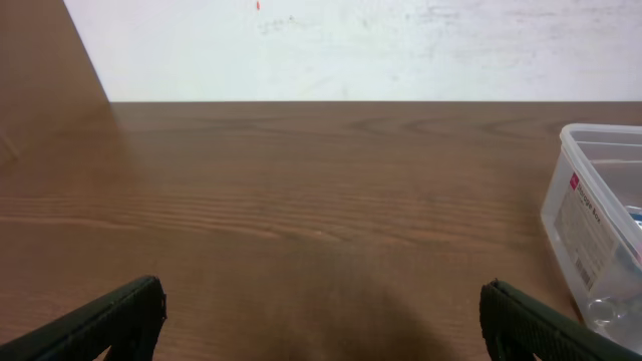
<question>Would you say the container located at [592, 209] is less than 21 in from the gripper's fingertips?</question>
<answer>yep</answer>
